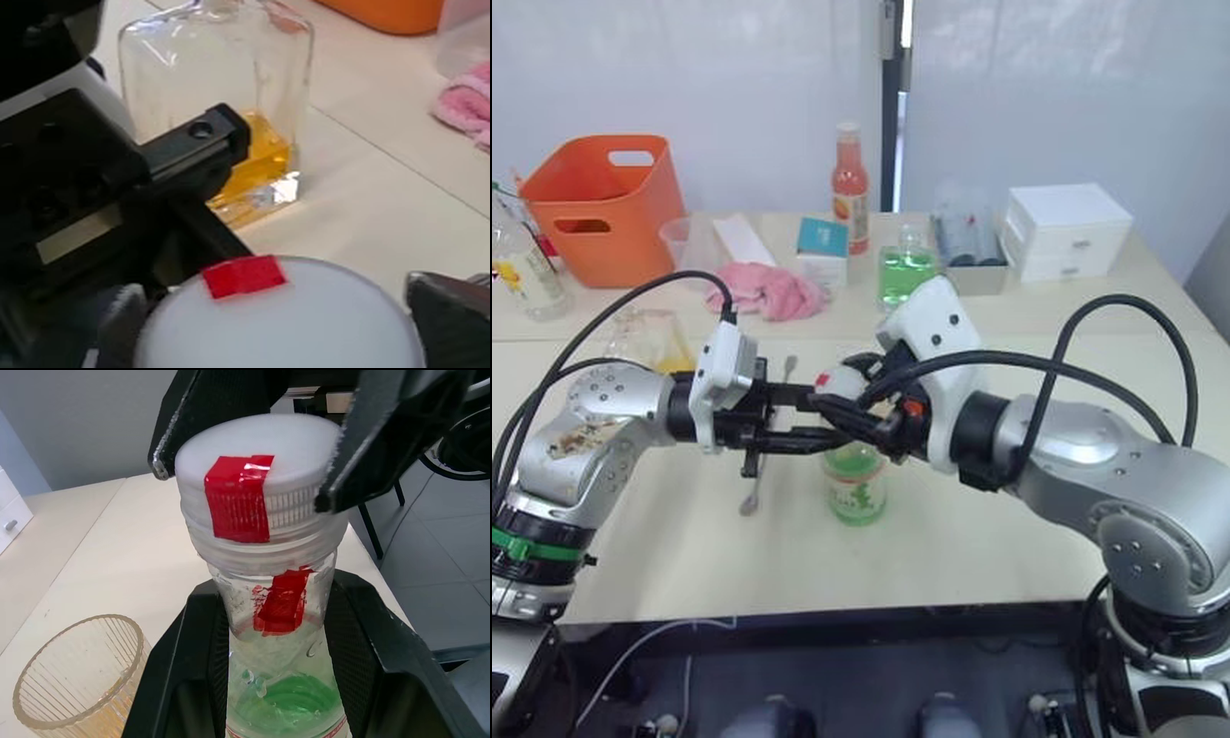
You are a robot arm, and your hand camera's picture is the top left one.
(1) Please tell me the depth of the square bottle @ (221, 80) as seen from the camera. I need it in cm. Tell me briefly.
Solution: The square bottle @ (221, 80) has a depth from the camera of 34.9 cm.
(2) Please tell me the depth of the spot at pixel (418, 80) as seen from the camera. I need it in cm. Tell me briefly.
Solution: The spot at pixel (418, 80) has a depth from the camera of 54.8 cm.
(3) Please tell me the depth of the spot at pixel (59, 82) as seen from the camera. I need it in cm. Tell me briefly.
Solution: The spot at pixel (59, 82) has a depth from the camera of 13.8 cm.
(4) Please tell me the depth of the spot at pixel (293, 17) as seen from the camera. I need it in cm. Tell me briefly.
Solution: The spot at pixel (293, 17) has a depth from the camera of 35.9 cm.
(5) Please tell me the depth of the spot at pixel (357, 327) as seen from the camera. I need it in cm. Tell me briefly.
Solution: The spot at pixel (357, 327) has a depth from the camera of 8.6 cm.
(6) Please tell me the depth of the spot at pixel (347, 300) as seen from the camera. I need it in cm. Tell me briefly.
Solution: The spot at pixel (347, 300) has a depth from the camera of 9.0 cm.
